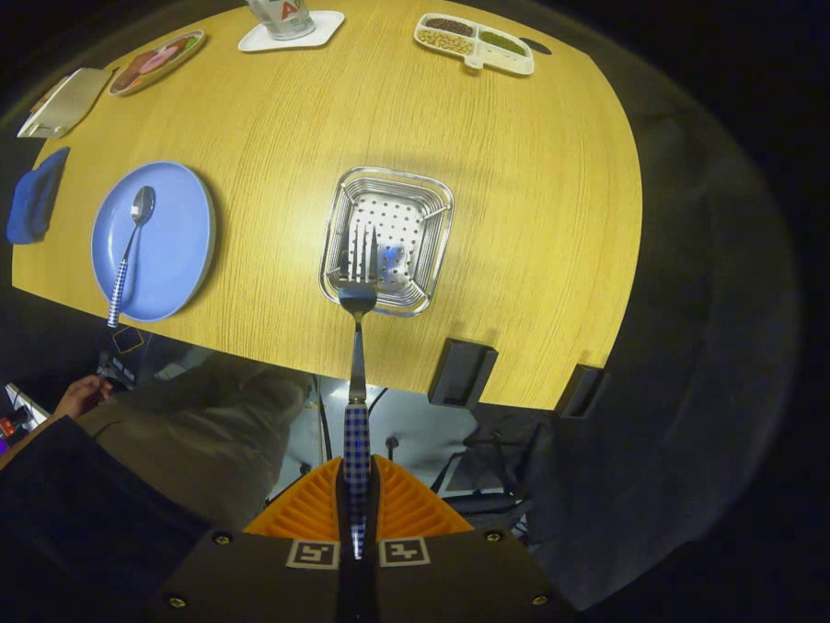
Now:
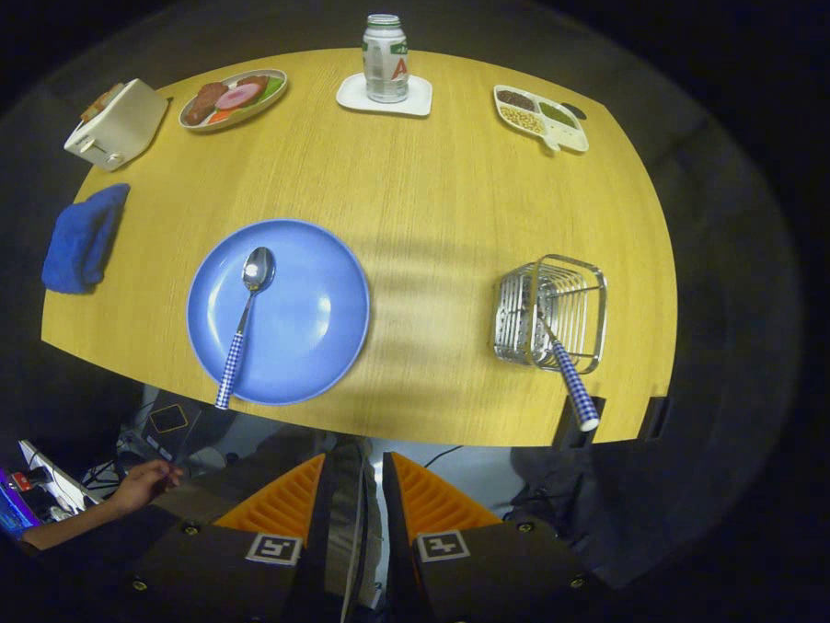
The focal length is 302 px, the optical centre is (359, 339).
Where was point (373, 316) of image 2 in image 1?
[225, 239]
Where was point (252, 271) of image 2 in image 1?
[137, 207]
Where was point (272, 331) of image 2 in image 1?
[152, 260]
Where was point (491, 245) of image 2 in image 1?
[357, 162]
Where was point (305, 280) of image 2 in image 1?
[174, 211]
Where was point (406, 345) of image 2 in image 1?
[258, 268]
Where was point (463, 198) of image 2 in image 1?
[336, 116]
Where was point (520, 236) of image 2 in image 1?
[397, 152]
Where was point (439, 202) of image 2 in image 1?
[308, 123]
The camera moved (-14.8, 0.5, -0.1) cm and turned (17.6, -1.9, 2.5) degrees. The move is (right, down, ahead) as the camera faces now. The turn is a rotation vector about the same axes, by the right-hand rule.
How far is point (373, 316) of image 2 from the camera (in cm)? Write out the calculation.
Match in image 1: (225, 239)
Lens distortion: too large to triangulate
Estimated depth ~ 31.3 cm
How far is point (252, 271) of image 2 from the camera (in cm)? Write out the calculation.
Match in image 1: (137, 207)
Lens distortion: too large to triangulate
Estimated depth ~ 30.8 cm
